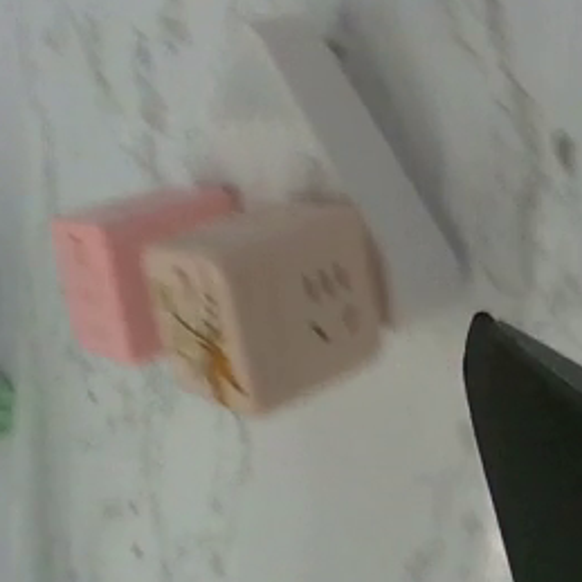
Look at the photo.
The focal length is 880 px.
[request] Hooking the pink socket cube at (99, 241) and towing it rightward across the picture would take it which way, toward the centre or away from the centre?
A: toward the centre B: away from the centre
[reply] A
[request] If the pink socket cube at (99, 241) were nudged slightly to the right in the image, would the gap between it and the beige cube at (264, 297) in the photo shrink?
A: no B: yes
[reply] B
